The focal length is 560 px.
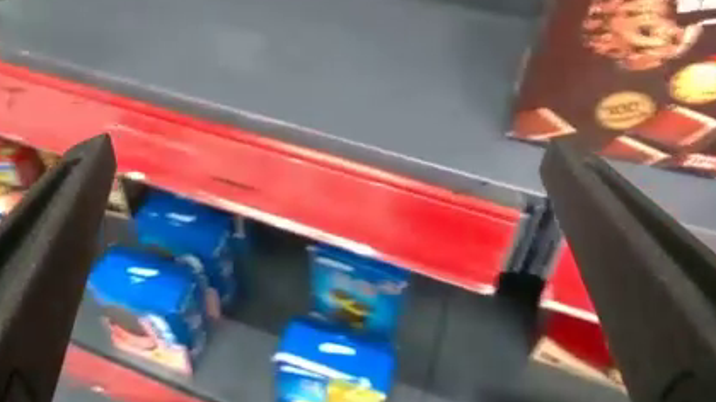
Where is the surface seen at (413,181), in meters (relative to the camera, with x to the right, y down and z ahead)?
(0.024, -0.009, 0.255)

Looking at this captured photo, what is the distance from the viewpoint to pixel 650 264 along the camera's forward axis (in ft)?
0.304

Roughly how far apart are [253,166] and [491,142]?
11.4cm

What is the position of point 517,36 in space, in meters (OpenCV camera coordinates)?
(0.090, -0.095, 0.324)

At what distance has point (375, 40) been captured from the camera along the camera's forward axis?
315 millimetres

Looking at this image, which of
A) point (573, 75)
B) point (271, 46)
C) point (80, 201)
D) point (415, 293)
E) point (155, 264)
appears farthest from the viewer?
point (415, 293)

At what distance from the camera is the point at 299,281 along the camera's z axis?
69.4 cm

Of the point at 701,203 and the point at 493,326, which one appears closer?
the point at 701,203

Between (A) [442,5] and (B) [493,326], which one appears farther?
(B) [493,326]

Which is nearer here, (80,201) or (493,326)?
(80,201)

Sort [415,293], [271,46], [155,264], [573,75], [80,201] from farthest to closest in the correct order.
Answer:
[415,293], [155,264], [271,46], [573,75], [80,201]

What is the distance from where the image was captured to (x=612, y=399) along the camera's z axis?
0.641 m

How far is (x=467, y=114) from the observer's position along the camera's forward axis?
0.914ft

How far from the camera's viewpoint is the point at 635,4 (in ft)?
0.718

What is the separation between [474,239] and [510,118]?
0.060 metres

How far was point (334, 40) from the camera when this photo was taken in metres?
0.313

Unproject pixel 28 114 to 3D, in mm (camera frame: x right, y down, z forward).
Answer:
(-186, -48, 289)

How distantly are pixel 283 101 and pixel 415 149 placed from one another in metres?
0.070

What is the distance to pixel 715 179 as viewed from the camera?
26.3 cm

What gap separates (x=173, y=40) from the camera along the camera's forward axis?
0.303 m

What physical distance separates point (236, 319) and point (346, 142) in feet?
1.495

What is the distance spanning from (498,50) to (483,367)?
43.9 cm

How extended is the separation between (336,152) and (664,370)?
0.619 ft
